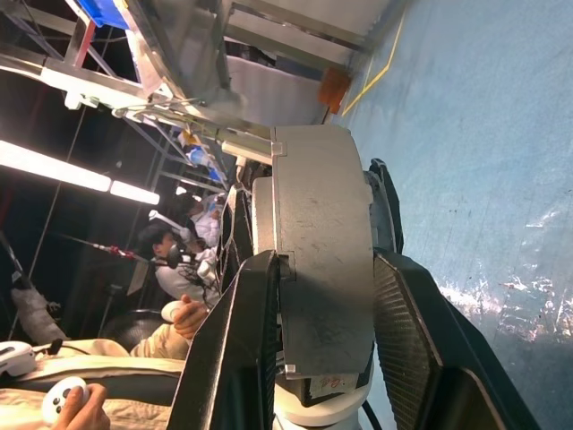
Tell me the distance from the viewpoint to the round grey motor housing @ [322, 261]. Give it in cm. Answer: About 9.0 cm
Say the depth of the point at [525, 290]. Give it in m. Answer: About 0.187 m
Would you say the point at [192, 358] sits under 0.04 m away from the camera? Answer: No
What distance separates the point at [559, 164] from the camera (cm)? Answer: About 18.8 cm
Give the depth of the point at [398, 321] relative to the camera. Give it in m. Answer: About 0.074 m
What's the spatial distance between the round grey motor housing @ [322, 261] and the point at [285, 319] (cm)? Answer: About 1.8 cm
